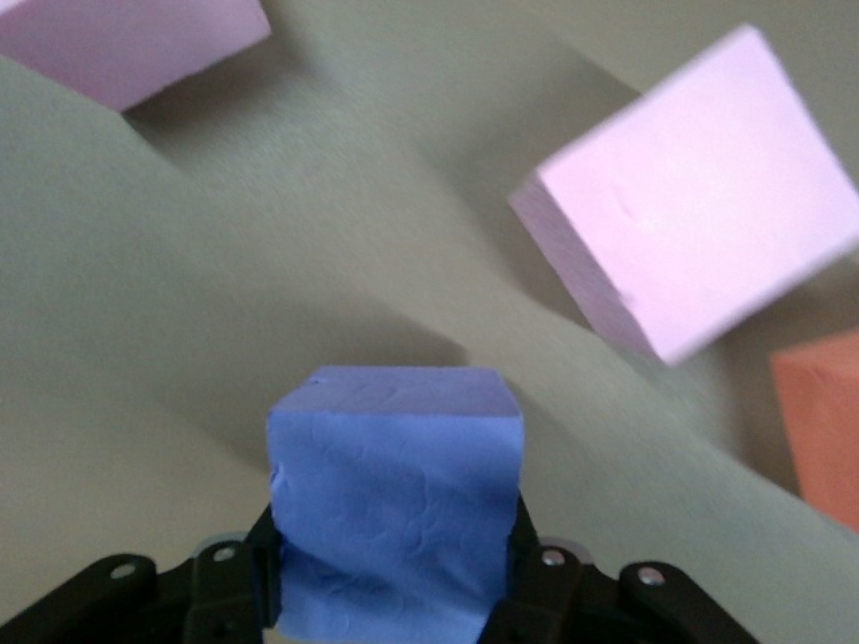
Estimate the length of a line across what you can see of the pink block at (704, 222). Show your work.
Actual span ≈ 6.1 cm
Endpoints: (628, 108), (761, 307)
Apparent span = √((761 − 628)² + (307 − 108)²) = 239 px
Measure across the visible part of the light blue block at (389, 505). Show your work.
Actual span ≈ 5.7 cm
Endpoints: (273, 505), (516, 505)
Apparent span = 516 − 273 = 243 px
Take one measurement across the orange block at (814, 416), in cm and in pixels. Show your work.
Actual span ≈ 6.2 cm
Endpoints: (814, 341), (814, 506)
Apparent span = 506 − 341 = 165 px
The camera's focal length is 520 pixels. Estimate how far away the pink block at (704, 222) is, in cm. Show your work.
Depth = focal length × actual span ÷ apparent span = 520 × 6.1 ÷ 239 = 13.3 cm
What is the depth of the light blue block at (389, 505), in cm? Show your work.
Depth = focal length × actual span ÷ apparent span = 520 × 5.7 ÷ 243 = 12.2 cm
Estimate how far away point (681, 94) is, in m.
0.13
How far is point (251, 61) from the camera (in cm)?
18.3
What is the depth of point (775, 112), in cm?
12.7
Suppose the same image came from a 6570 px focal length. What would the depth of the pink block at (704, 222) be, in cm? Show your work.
Depth = focal length × actual span ÷ apparent span = 6570 × 6.1 ÷ 239 = 167.7 cm
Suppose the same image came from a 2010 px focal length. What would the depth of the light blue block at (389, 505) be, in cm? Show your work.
Depth = focal length × actual span ÷ apparent span = 2010 × 5.7 ÷ 243 = 47.1 cm
